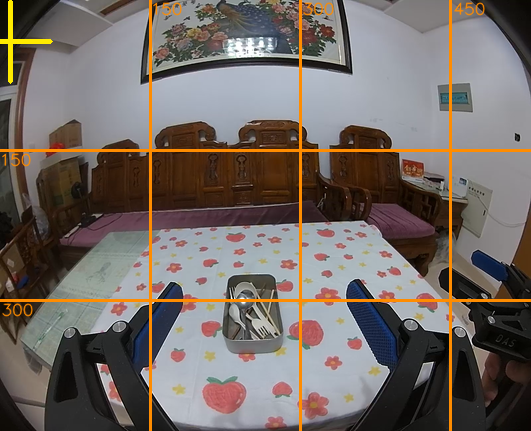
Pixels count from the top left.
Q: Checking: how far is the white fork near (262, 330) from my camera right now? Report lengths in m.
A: 0.40 m
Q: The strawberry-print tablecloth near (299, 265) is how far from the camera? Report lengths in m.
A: 0.65 m
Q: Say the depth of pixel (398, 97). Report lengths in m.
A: 1.33 m
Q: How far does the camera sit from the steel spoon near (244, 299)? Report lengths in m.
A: 0.47 m
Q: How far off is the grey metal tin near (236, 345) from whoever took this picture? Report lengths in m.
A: 0.35 m
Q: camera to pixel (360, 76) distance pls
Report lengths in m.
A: 1.28 m
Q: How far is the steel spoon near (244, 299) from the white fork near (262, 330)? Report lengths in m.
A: 0.09 m
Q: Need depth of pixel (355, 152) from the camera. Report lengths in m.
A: 1.50 m
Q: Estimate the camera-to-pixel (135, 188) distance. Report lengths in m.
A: 1.49 m
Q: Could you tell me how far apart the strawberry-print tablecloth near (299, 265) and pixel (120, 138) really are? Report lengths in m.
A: 1.85 m
